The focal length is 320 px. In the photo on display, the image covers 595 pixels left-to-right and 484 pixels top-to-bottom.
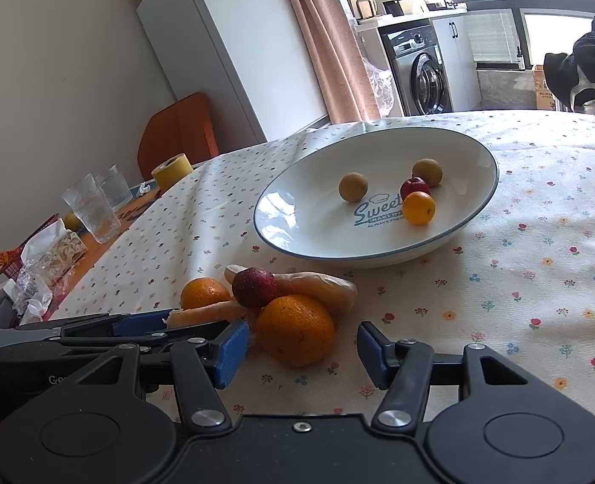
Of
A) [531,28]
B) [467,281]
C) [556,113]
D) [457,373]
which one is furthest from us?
[531,28]

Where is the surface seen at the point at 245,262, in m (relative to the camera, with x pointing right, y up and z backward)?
(-0.048, -0.018, -0.288)

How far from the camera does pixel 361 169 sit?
12.62 inches

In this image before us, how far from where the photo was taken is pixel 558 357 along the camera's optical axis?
0.11 meters

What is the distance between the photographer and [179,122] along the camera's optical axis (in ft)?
3.83

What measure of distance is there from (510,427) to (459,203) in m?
0.21

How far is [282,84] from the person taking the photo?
1062 millimetres

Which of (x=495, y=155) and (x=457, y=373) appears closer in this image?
(x=457, y=373)

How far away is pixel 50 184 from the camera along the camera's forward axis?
102.2cm

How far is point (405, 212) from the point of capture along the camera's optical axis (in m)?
0.23

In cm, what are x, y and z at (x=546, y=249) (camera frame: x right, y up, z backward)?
(16.9, -0.4, -16.8)

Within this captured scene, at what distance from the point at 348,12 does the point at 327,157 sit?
3.854 ft

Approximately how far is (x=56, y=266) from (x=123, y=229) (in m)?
0.16

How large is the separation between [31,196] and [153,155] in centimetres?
58.2

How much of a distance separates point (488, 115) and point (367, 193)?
0.26m

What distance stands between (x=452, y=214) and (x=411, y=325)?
100mm

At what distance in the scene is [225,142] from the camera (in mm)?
1206

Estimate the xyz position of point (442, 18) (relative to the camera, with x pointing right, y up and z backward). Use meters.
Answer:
(0.985, 1.550, -1.618)

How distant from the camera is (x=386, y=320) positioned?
0.593 feet

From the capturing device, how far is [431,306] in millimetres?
177

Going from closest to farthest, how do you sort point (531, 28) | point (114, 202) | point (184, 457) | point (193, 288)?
point (184, 457)
point (193, 288)
point (114, 202)
point (531, 28)

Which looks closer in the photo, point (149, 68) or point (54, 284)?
point (54, 284)

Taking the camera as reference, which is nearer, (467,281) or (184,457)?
(184,457)
